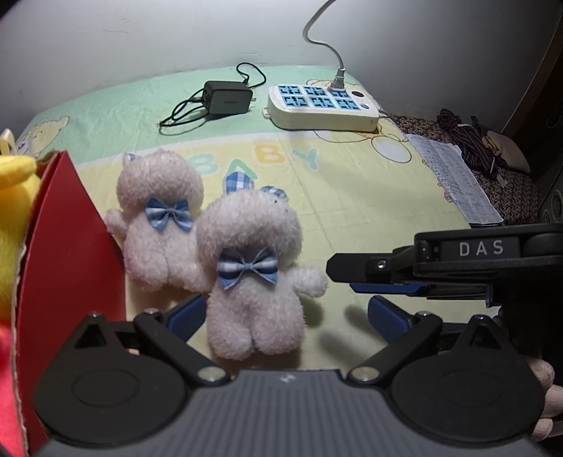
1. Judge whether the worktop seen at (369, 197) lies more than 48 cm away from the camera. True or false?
False.
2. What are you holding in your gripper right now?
Nothing, the jaws are open
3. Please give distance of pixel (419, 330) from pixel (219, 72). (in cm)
54.8
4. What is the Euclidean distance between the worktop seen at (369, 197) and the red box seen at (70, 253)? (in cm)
29.2
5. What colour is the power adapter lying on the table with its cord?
Black
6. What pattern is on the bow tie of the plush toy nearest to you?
Checked or plaid
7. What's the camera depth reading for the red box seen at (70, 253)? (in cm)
10.9
